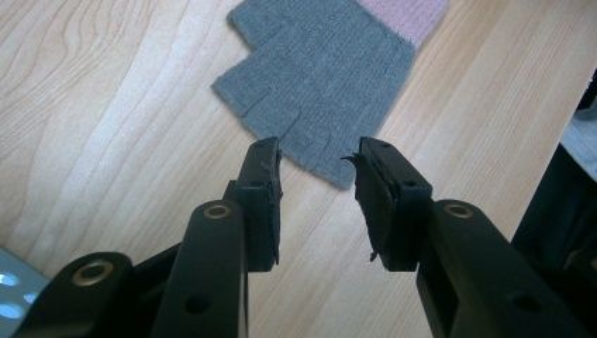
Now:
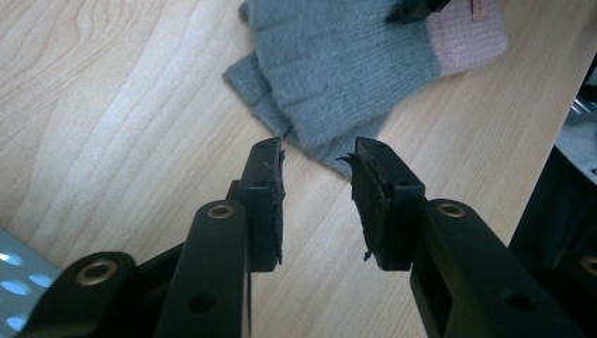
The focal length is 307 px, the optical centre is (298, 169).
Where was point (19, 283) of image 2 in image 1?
[12, 305]
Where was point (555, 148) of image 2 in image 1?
[560, 148]
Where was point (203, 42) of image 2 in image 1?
[191, 53]
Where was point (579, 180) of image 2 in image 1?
[584, 182]
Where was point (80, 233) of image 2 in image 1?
[76, 248]
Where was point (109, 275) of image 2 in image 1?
on the gripper
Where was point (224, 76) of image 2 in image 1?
[213, 88]
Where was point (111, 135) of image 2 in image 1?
[103, 151]
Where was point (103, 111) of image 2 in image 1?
[94, 127]
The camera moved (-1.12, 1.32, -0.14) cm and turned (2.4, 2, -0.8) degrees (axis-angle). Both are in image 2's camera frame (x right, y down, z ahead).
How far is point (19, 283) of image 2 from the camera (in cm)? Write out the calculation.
Same point in image 1: (12, 305)
Lens distortion: small
Corrected for the turn = (12, 305) rotated by (-2.4, -2, 0.8) degrees = (-17, 321)
Shift in y = 321 - 283 = 38 px
Pixels from centre = 321 - 169 = 152 px
Depth = (focal length · move down - pixels from centre · move ahead) / shift = (307 · 1.32 - 152 · (-0.14)) / 38 = (405.24 - (-21.28)) / 38 = 426.52 / 38 = 11.2 cm
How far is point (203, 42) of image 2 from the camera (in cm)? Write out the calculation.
Same point in image 1: (191, 53)
Lens distortion: small
Corrected for the turn = (191, 53) rotated by (-2.4, -2, 0.8) degrees = (182, 65)
Shift in y = 65 - 42 = 23 px
Pixels from centre = 65 - 169 = -104 px
Depth = (focal length · move down - pixels from centre · move ahead) / shift = (307 · 1.32 - (-104) · (-0.14)) / 23 = (405.24 - 14.56) / 23 = 390.68 / 23 = 17.0 cm
